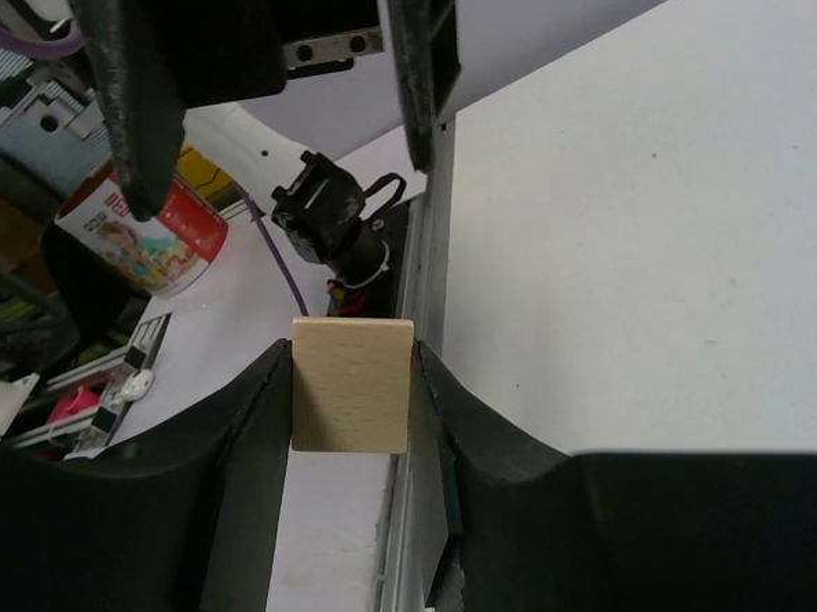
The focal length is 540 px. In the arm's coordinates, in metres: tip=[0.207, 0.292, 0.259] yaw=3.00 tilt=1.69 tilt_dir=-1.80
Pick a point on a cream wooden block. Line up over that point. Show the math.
Cream wooden block: pixel (352, 385)
Spot straight below the gripper: (616, 601)
Offset right in the image ~ 0.003 m
Offset up in the image ~ -0.016 m (measured parallel to the ground, though from here the point appears above the landing spot)
Image right, in the arm's axes = (cos(yaw), sin(yaw)) = (cos(3.00), sin(3.00)) = (-0.990, 0.141)
Image up, in the arm's axes = (-sin(yaw), cos(yaw)) = (-0.141, -0.990)
Move = offset right * image right + offset up * image up = 0.003 * (-0.990, 0.141) + (-0.016) * (-0.141, -0.990) = (-0.001, 0.016) m
Target = tip + move = (0.207, 0.292) + (-0.001, 0.016) = (0.206, 0.308) m
Length of the move = sqrt((-0.001)**2 + 0.016**2) = 0.016 m
Lined up before moving (within 0.02 m)? 0.016 < 0.02, so yes
